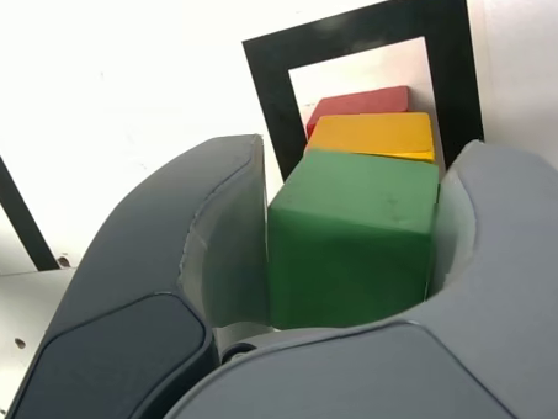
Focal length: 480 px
What's the distance from my viewpoint to the red cube at pixel (359, 105)?
Approx. 21.1 cm

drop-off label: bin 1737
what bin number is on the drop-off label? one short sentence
The drop-off label says bin 1737.

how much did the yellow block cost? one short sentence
The photo can't tell me what the yellow block cost.

Tell me how far into the scene the spot at pixel (78, 297) sits, measured from the camera.
Approx. 7.5 cm

how far away is the green cube at pixel (354, 238) from the camera in this shot
Approx. 11.0 cm

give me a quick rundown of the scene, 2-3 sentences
Two grey gripper fingers are on either side of a green block. A yellow block and a red block are just beyond it, next to a black square outline on a white surface. Part of another black line is visible at the left edge.

How far from the green cube at pixel (354, 238) is the red cube at pixel (359, 105)?
Approx. 11.5 cm

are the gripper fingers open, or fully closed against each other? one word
Open

